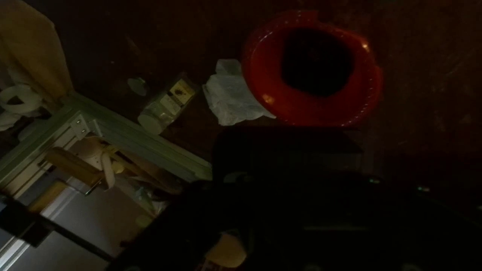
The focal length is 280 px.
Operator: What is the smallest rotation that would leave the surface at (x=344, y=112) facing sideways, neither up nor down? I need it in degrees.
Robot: about 37°
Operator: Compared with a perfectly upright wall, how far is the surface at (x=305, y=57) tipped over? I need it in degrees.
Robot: about 87°
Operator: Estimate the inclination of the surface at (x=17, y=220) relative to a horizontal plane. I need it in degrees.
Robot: about 71°
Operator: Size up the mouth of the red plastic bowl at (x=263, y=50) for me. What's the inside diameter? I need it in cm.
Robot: about 13.1 centimeters
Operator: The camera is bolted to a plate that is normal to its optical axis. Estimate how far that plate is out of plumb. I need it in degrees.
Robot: about 33°
